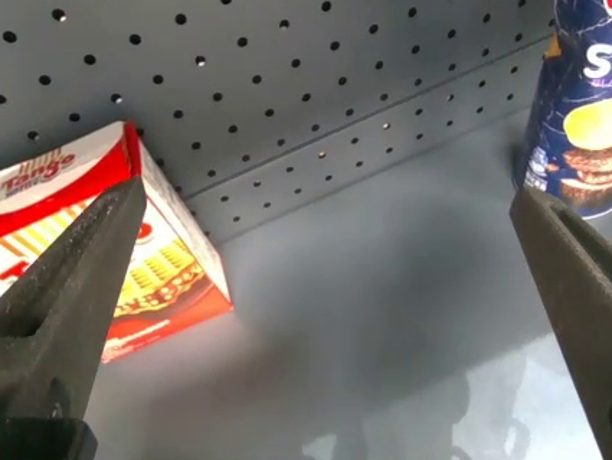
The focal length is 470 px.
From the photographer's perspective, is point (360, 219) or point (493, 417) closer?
point (493, 417)

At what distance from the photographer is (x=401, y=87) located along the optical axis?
0.34 meters

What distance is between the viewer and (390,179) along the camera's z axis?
38.5 cm

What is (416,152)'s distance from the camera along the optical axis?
394mm

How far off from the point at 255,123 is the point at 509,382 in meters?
0.23

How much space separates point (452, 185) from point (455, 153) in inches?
1.35

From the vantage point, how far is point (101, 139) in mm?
256

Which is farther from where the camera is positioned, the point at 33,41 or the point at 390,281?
the point at 390,281

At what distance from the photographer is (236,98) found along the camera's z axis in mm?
306

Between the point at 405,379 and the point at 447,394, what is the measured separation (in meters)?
0.03

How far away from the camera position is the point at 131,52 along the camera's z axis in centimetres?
26.1

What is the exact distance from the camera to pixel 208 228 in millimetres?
376

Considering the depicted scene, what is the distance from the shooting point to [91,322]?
0.306 feet

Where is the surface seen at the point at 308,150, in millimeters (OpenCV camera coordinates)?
(2, -60, 356)

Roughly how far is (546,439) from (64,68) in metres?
0.33

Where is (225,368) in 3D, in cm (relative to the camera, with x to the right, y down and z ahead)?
(-5.5, 9.3, 32.1)

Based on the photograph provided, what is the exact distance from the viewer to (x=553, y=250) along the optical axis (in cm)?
11.4

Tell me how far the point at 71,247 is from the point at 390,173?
0.32 metres

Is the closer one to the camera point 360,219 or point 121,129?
point 121,129

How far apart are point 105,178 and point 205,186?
0.390ft

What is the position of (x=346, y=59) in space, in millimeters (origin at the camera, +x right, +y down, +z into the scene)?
(27, -114, 315)
